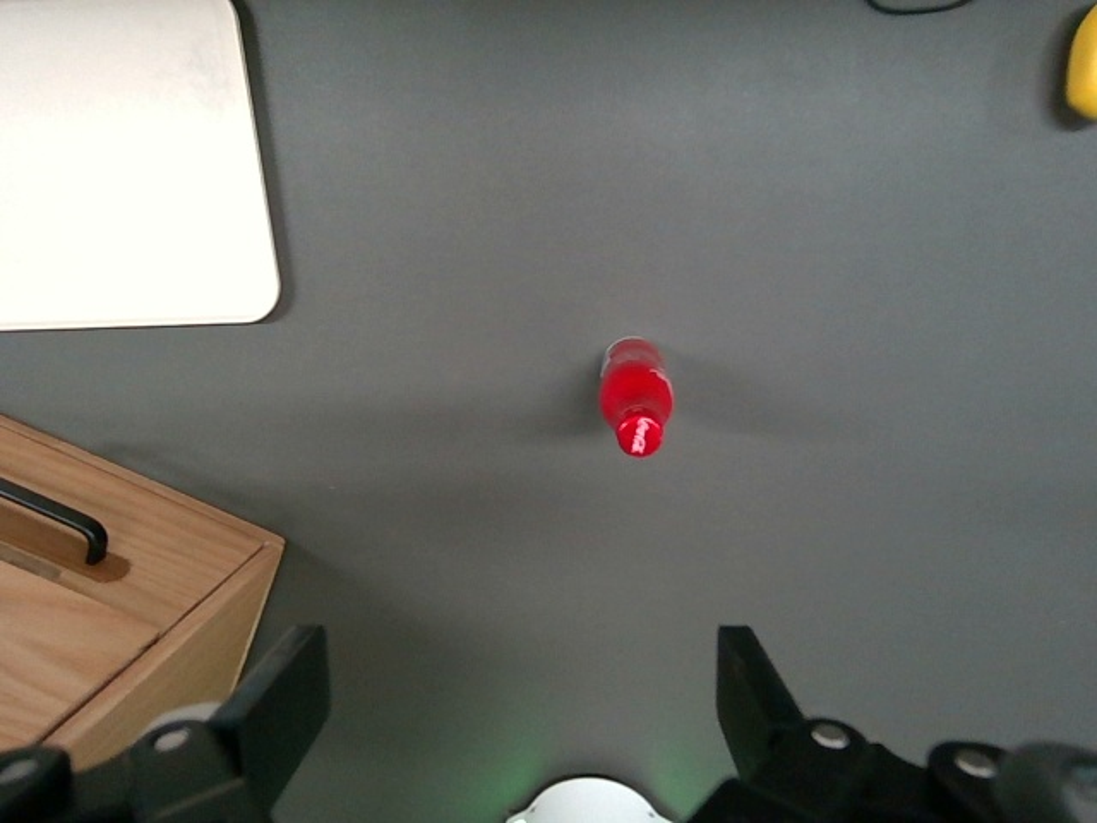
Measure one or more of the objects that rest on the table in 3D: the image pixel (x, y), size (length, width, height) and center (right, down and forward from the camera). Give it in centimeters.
1. red plastic bottle: [636, 396]; [4.6, 4.0, 19.3]; [6.2, -2.1, 48.1] cm

